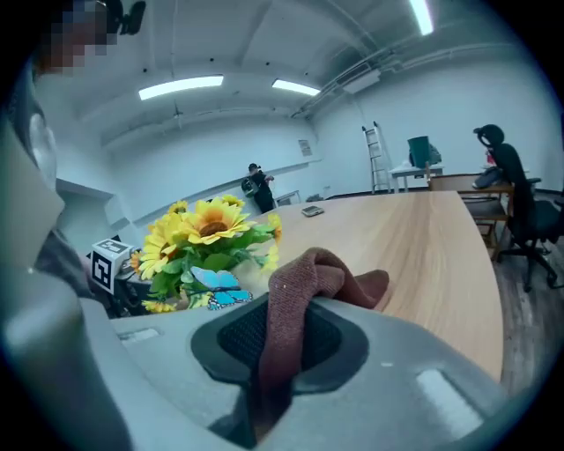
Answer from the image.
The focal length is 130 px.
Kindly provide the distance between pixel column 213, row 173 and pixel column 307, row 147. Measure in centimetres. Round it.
Around 306 centimetres, point to point.

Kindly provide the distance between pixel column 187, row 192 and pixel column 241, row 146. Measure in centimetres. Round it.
Around 168 centimetres, point to point.

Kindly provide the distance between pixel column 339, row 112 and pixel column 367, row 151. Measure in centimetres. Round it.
Around 151 centimetres, point to point.

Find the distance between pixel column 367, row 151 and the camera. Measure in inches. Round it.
122 inches, roughly.

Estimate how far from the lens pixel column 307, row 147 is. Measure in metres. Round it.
About 4.02 metres.

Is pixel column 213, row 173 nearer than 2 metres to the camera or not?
no

